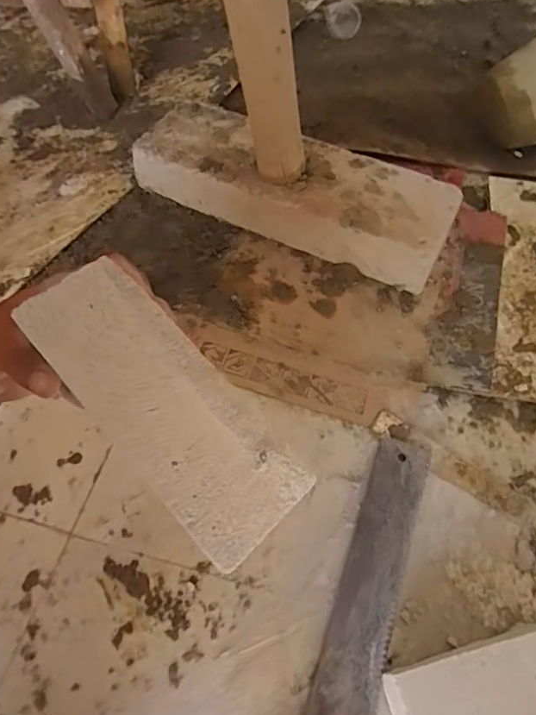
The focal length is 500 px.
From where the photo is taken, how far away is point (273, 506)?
29.3 cm

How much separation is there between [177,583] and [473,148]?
994 millimetres

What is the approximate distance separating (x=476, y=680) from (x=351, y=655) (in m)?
0.128

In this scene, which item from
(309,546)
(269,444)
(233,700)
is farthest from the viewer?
(309,546)

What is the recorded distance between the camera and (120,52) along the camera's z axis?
1.045 m

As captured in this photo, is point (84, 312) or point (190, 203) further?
point (190, 203)

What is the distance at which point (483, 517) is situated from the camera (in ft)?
2.137

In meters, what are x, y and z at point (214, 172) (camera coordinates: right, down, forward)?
(-0.096, -0.332, 0.865)

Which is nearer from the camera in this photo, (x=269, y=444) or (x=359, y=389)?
(x=269, y=444)

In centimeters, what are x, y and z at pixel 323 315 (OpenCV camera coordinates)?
(9.2, -7.3, 81.9)

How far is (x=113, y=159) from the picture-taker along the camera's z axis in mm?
1028

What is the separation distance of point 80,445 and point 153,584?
0.214 meters

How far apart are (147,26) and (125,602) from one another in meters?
1.402

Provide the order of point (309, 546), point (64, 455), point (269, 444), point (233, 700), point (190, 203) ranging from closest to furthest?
point (269, 444), point (233, 700), point (309, 546), point (64, 455), point (190, 203)

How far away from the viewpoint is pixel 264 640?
0.583 metres

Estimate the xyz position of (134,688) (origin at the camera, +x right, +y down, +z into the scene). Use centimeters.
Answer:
(-14.2, 34.7, 56.0)

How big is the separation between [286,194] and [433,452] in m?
0.476

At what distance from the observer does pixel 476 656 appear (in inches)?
20.16

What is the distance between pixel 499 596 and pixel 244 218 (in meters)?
0.693

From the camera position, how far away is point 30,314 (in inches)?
12.09

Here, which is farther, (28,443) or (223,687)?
(28,443)

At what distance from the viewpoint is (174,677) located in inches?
22.26

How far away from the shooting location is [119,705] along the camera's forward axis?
0.553 m
